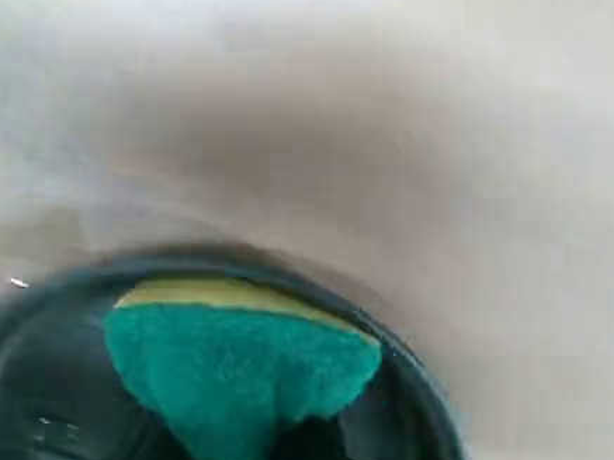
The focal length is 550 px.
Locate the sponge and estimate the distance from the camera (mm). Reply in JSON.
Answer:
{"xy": [242, 362], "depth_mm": 121}

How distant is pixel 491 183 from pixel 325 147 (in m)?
0.047

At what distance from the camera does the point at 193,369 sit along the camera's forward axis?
0.393 ft

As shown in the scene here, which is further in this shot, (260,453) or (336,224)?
(336,224)

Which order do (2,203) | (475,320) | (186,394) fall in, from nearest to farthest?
(186,394)
(2,203)
(475,320)

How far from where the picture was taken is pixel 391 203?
0.153 m

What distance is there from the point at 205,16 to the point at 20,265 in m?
0.087

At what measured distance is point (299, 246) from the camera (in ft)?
0.510

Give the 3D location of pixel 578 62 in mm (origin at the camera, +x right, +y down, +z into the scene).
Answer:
(69, -43, 144)

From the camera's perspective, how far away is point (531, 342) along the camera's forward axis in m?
0.170

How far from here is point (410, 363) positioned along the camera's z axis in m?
0.144

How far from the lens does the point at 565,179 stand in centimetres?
15.4

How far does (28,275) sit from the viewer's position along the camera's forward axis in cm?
15.3

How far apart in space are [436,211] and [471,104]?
0.098 ft

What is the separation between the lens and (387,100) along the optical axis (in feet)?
0.472

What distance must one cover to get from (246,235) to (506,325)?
0.084 meters

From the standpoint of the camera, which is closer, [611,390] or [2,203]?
[2,203]

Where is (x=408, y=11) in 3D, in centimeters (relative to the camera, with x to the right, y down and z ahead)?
(2.5, -5.4, 13.7)
